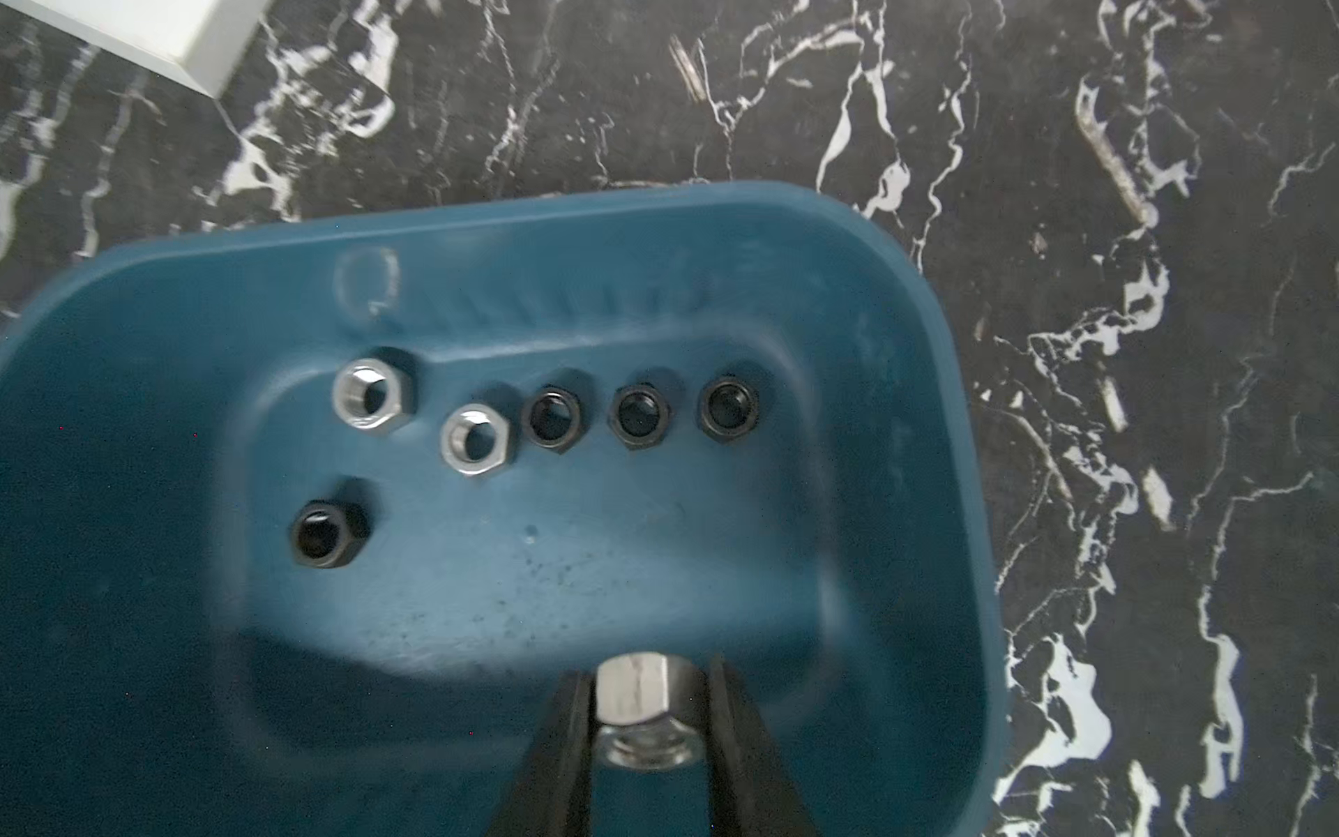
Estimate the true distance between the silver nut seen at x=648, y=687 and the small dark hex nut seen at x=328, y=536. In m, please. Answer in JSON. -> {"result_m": 0.144}
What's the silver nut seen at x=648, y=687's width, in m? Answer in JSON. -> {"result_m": 0.019}
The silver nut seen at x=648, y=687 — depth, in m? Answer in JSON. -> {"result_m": 0.079}
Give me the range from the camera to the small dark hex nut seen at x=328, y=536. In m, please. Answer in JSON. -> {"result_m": 0.167}
